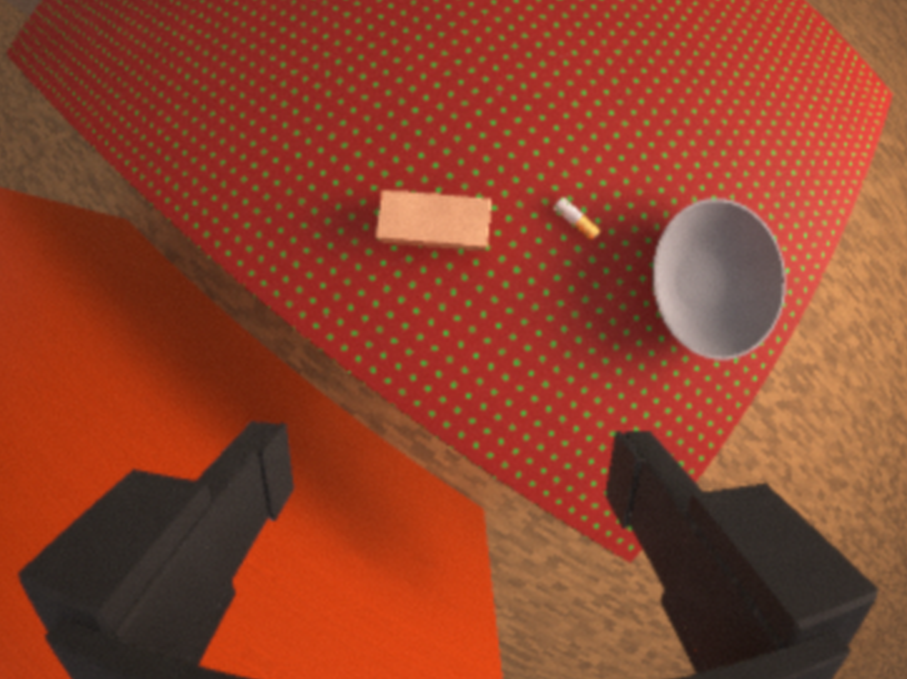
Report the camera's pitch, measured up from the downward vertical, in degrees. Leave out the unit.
4
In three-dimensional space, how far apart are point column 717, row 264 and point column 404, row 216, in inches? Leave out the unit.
13.1
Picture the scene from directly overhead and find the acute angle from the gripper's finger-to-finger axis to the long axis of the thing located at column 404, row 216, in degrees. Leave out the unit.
4
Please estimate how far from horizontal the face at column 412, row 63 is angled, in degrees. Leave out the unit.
0
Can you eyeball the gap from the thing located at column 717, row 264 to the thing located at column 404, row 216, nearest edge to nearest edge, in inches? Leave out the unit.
6.1
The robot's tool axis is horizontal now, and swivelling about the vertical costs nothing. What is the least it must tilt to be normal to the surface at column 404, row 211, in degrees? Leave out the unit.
90
